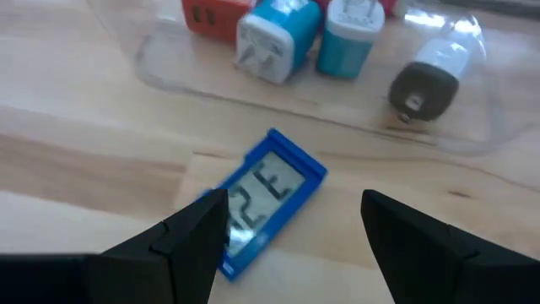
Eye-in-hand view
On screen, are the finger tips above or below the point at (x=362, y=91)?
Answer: below
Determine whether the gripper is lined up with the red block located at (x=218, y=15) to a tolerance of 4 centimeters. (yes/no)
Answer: no
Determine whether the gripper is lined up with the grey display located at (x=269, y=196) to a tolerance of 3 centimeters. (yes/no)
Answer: yes
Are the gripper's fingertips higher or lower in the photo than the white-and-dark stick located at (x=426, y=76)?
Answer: lower
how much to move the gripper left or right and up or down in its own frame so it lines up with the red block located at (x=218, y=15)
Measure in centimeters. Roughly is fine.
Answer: 4 left, 8 up
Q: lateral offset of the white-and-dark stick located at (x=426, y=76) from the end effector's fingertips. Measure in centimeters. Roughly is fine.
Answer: 7 right
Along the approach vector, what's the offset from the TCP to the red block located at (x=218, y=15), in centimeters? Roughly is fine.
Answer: 9
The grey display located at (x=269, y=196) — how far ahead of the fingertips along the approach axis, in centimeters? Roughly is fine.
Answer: 1
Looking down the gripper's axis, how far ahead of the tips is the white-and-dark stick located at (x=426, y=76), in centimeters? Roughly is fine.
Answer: 4
